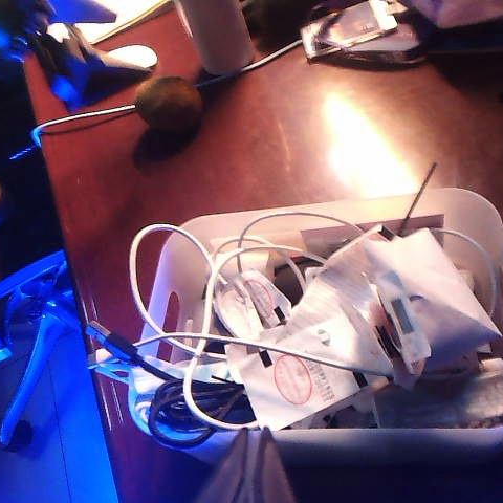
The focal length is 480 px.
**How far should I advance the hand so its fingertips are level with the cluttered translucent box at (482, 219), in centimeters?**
20.7 centimeters

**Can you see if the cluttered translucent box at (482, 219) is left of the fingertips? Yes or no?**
No

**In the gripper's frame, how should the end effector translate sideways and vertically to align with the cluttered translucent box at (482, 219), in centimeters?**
Right 12.0 centimeters and down 5.9 centimeters

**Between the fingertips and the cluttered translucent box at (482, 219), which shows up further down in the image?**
The fingertips

